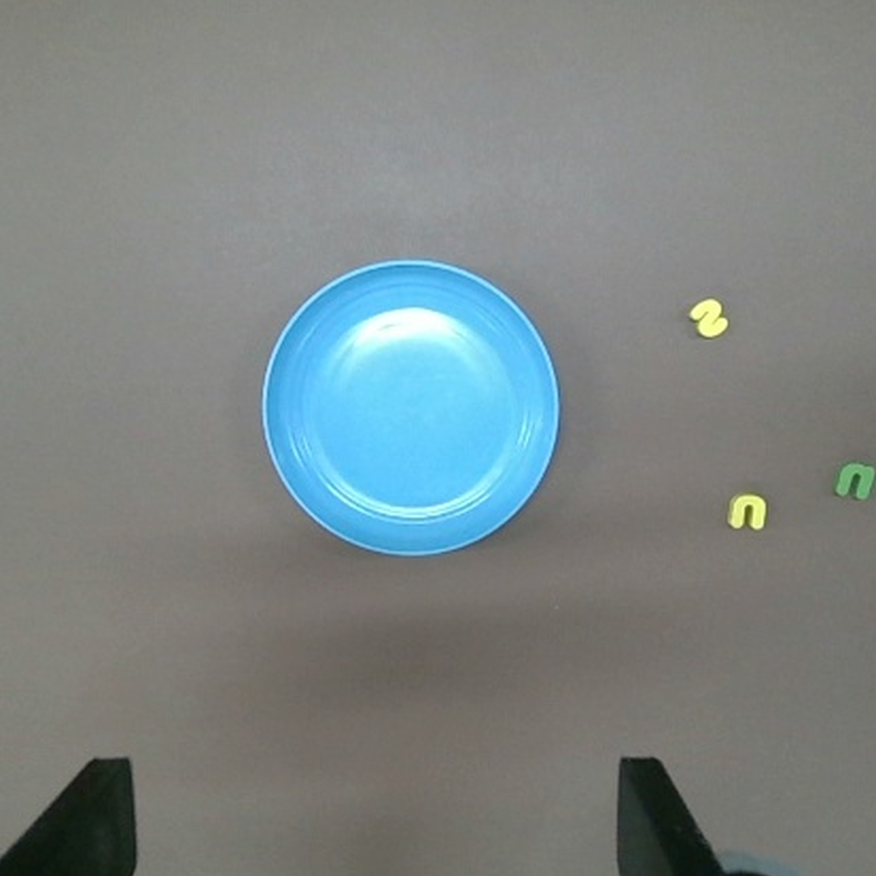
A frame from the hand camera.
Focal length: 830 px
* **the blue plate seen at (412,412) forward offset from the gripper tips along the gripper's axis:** 16.1 in
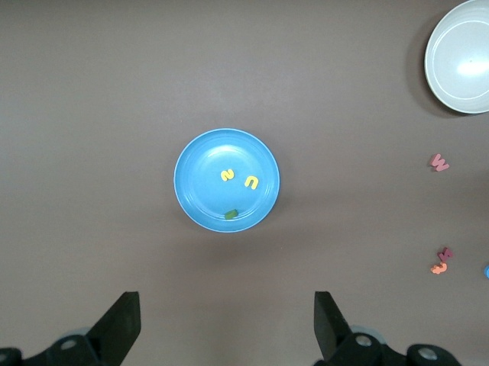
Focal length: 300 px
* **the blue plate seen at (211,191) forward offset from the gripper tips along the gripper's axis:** 16.2 in
